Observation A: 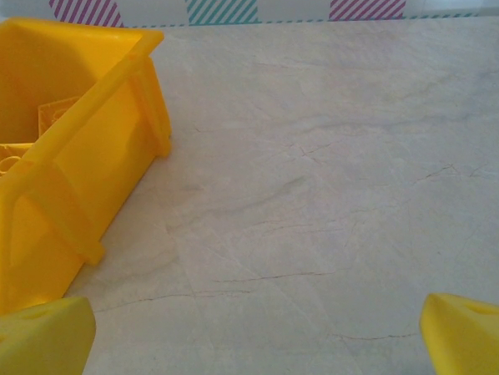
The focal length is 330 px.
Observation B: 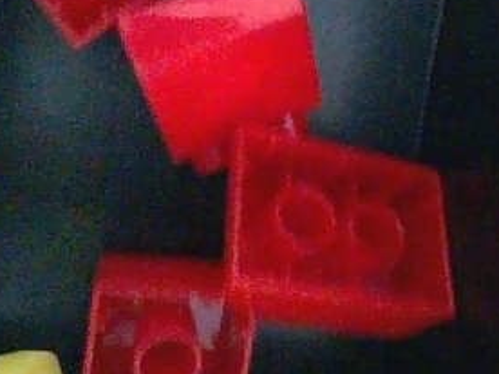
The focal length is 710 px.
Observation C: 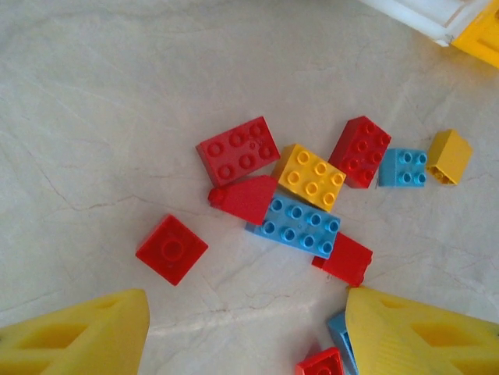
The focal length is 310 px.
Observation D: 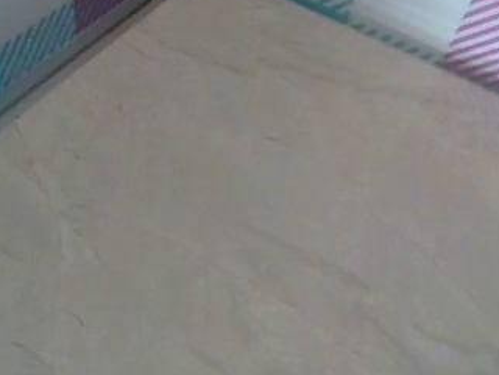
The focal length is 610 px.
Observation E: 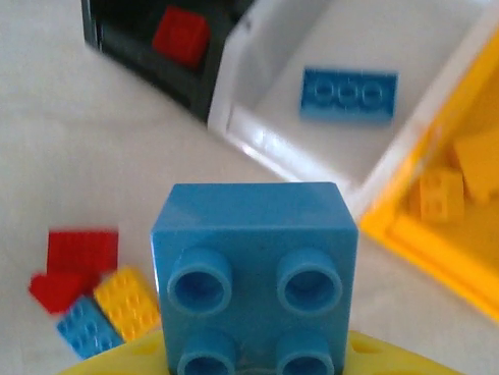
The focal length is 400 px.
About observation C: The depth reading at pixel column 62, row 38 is 19 centimetres.
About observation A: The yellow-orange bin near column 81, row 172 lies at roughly 16 centimetres from the camera.
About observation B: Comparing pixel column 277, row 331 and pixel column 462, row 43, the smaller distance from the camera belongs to pixel column 462, row 43.
